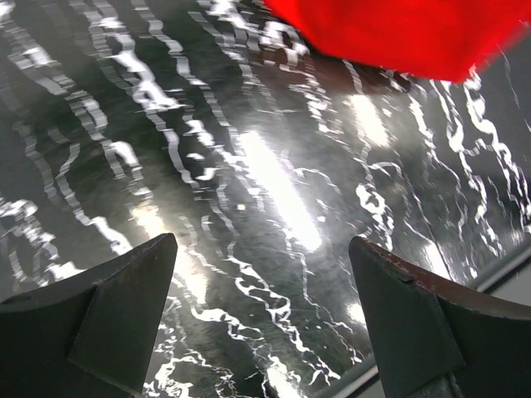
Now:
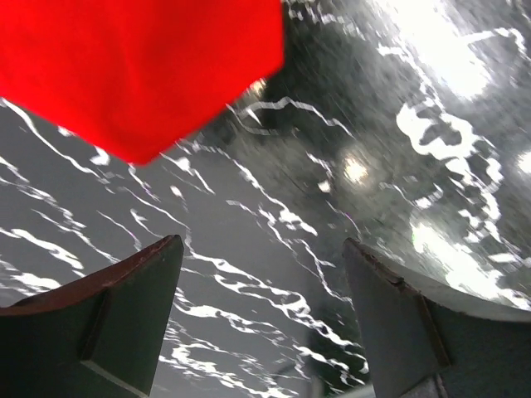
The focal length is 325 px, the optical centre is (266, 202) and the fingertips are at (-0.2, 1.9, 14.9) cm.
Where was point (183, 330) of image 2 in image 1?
[183, 338]
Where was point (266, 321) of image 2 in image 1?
[256, 326]
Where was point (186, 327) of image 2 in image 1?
[187, 335]
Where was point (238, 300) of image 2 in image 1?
[243, 303]
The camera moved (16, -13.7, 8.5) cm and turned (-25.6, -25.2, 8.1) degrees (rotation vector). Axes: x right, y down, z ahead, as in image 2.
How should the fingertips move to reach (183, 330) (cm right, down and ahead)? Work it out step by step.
In image 1: (183, 338)
Lens distortion: small
With the camera's turn undone = (183, 338) rotated by (25.6, 25.2, -8.1) degrees = (340, 183)
Parallax in x = 340 - 183 = 157 px
Pixels from centre = 340 - 266 = 74 px
Depth = (focal length · move right - pixels from centre · move ahead) / parallax = (325 · 16 - 74 · 8.5) / 157 = (5200 - 629) / 157 = 4571 / 157 = 29.1 cm
Right of the camera ≈ -7.5 cm
Down from the camera ≈ 11.6 cm
Offset = (right, down, depth) - fingertips = (-7.5, 11.6, 29.1) - (-0.2, 1.9, 14.9) = (-7.3, 9.7, 14.2) cm
Between the fingers? no
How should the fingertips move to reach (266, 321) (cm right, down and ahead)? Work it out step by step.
In image 1: (256, 326)
Lens distortion: small
With the camera's turn undone = (256, 326) rotated by (25.6, 25.2, -8.1) degrees = (413, 167)
Parallax in y = 167 - 321 = -154 px
Pixels from centre = 167 - 202 = -35 px
Depth = (focal length · move down - pixels from centre · move ahead) / parallax = (325 · (-13.7) - (-35) · 8.5) / (-154) = (-4452.5 - (-297.5)) / (-154) = -4155 / (-154) = 27.0 cm
Right of the camera = (x - centre x) · depth / focal length = (266 - 266) · 27.0 / 325 = 0.0 cm
Down from the camera = (y - centre y) · depth / focal length = (321 - 202) · 27.0 / 325 = 9.9 cm
Offset = (right, down, depth) - fingertips = (0.0, 9.9, 27.0) - (-0.2, 1.9, 14.9) = (0.2, 8.0, 12.1) cm
Between the fingers? no
